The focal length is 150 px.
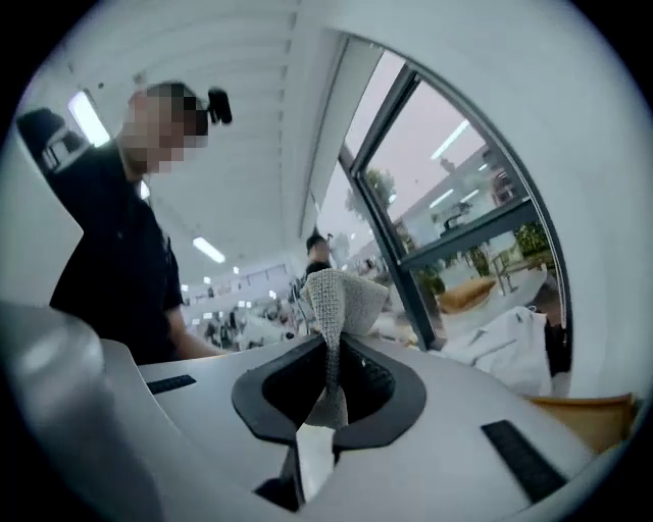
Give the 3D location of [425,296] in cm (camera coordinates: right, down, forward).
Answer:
(68.5, 27.8, 103.4)

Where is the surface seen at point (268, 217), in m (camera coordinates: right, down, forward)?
(-1.296, -0.826, 2.903)

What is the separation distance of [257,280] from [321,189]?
304.2 centimetres

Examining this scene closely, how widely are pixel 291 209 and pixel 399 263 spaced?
2.090m

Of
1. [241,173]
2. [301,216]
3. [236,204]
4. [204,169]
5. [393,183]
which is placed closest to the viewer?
[393,183]

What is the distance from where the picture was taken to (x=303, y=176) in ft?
6.275

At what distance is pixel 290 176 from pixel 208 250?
208.7cm

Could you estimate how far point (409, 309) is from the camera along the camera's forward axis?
3.274 ft

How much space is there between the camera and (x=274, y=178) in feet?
6.937

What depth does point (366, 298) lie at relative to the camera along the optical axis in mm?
106

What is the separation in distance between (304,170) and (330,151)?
2.029 feet

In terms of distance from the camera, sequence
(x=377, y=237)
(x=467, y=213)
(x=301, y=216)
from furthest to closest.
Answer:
(x=301, y=216), (x=377, y=237), (x=467, y=213)

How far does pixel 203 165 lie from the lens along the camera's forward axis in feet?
4.428

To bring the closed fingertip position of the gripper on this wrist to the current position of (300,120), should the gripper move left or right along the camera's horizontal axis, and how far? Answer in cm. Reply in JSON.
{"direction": "left", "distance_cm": 30.5}

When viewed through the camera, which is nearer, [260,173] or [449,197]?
[449,197]

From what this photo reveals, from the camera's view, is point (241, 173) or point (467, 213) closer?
point (467, 213)

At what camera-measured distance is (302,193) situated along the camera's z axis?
222.9cm

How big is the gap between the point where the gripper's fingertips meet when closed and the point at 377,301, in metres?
0.044

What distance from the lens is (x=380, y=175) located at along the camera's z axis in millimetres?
999

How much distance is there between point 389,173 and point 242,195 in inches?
85.88

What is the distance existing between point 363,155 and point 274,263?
11.751 feet

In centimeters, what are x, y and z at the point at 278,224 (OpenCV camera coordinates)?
(-122.5, -75.2, 325.2)

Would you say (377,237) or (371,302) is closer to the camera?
(371,302)

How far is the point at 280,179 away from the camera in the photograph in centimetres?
218.1

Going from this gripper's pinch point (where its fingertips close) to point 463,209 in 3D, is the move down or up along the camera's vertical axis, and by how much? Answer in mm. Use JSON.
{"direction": "up", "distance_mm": 285}

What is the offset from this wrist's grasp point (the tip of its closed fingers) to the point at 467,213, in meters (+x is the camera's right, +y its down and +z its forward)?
(0.629, -0.264, 0.463)

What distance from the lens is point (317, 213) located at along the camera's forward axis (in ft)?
7.204
